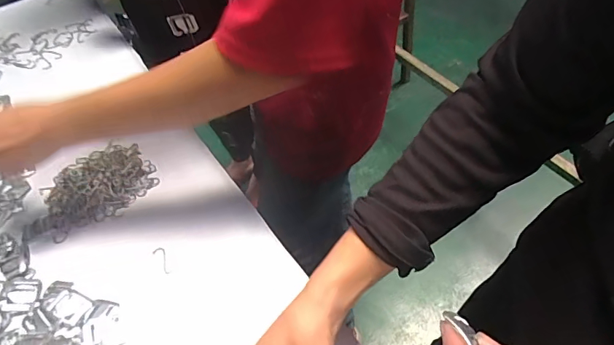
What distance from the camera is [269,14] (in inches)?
13.07

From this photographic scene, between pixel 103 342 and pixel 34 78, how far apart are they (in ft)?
1.585

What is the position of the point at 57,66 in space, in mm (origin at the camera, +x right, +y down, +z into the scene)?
(-403, -176, 736)

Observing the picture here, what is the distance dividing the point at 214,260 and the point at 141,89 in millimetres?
200

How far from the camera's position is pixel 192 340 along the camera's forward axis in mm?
445

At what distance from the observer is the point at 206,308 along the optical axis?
464 mm

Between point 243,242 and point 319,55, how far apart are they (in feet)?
0.759

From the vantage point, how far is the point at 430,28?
77.98 inches

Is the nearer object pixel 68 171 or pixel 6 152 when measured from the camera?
pixel 6 152

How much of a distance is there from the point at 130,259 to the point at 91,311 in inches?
2.39

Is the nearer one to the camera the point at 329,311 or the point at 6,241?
the point at 329,311

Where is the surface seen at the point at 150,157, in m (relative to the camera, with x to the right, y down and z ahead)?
(-0.200, -0.022, 0.584)

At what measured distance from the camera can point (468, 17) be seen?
2.065 metres

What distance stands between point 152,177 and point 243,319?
0.229 metres

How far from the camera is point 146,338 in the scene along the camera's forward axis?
0.450 meters

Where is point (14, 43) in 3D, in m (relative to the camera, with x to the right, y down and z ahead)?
(-0.499, -0.226, 0.783)

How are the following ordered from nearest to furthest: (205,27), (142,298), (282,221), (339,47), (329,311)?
1. (329,311)
2. (339,47)
3. (142,298)
4. (205,27)
5. (282,221)

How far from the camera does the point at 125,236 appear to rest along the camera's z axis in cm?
52.3

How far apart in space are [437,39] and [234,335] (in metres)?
1.847

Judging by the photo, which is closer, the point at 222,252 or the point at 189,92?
the point at 189,92

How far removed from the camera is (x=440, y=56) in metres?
1.889

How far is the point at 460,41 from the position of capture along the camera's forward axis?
1974mm

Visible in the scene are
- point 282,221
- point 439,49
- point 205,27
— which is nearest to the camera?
point 205,27
